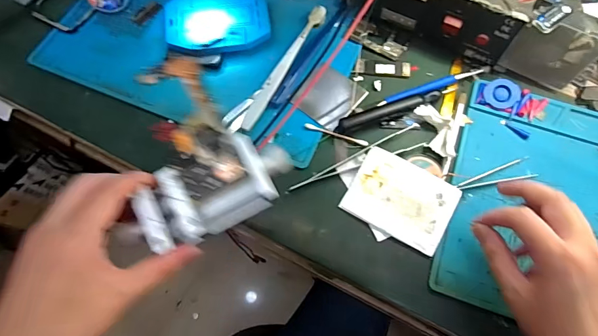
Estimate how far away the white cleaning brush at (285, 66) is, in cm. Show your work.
Opposite edges: (323, 7), (240, 130)
Real size across the view ≈ 17.1 cm
Apparent size = √((323 − 240)² + (130 − 7)²) = 148 px
Focal length ≈ 380 px
Distance = focal length × real size / apparent size = 380 × 17.1 / 148 = 43.9 cm
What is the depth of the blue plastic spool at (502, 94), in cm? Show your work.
Opposite edges: (482, 94), (521, 94)
Real size across the view ≈ 4.4 cm
Apparent size = 521 − 482 = 39 px
Distance = focal length × real size / apparent size = 380 × 4.4 / 39 = 42.9 cm
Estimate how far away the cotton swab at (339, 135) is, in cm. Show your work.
Opposite edges: (303, 124), (367, 146)
Real size across the view ≈ 7.3 cm
Apparent size = √((367 − 303)² + (146 − 124)²) = 68 px
Distance = focal length × real size / apparent size = 380 × 7.3 / 68 = 40.8 cm
